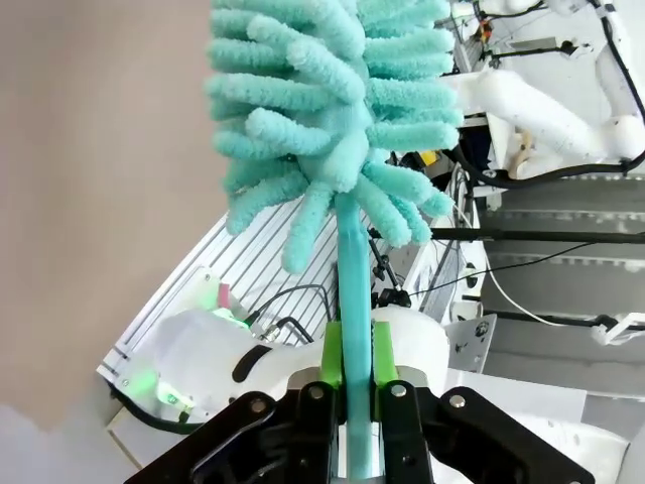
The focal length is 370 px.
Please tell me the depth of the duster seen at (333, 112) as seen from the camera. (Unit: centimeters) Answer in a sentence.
In camera coordinates, the duster seen at (333, 112) has a depth of 10.9cm.
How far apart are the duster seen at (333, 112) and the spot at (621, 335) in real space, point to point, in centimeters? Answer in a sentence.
The 3D distance between the duster seen at (333, 112) and the spot at (621, 335) comes to 157.8cm.
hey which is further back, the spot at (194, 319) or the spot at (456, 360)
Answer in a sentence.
Depth comparison of the spot at (194, 319) and the spot at (456, 360): the farther is the spot at (456, 360).
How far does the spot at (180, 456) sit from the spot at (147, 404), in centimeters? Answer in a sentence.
A string stretched from the spot at (147, 404) to the spot at (180, 456) would measure 48.5cm.
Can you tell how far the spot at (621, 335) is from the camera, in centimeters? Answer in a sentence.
The depth of the spot at (621, 335) is 108.1cm.
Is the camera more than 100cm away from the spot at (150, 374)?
No
